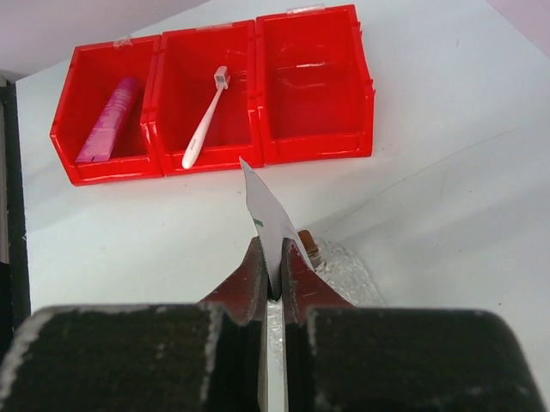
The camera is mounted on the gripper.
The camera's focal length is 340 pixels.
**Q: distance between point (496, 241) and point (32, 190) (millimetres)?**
Estimated: 574 mm.

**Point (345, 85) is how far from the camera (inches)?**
Approximately 17.1 in.

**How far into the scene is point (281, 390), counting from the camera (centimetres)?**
Close to 7.4 cm.

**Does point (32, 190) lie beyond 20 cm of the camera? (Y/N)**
Y.

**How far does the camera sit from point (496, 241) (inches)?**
It's roughly 13.4 in from the lens.

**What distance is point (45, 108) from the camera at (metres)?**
About 0.515 m.

